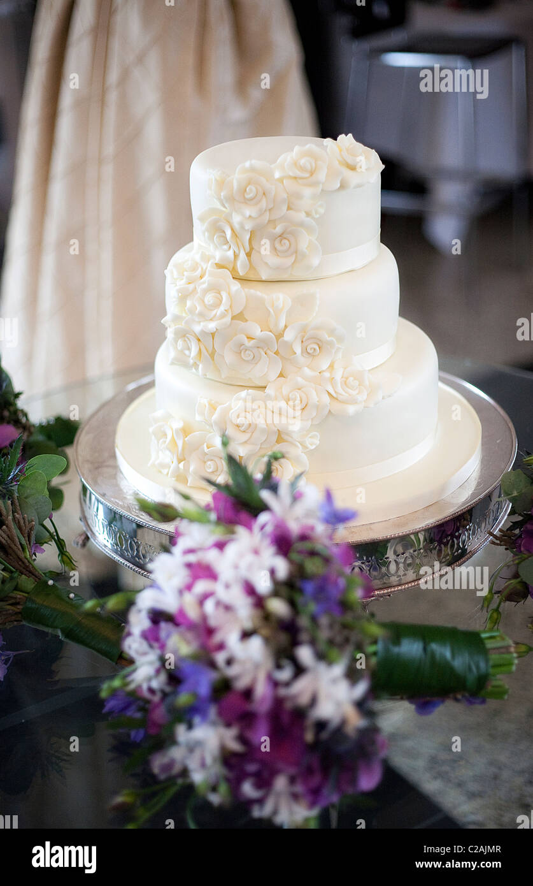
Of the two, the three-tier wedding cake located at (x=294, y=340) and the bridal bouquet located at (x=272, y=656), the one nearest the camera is the bridal bouquet.
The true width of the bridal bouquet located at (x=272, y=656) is 0.215 meters.
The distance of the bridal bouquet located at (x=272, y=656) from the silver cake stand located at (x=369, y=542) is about 0.225 meters.
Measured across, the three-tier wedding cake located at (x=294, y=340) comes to 0.328 meters.
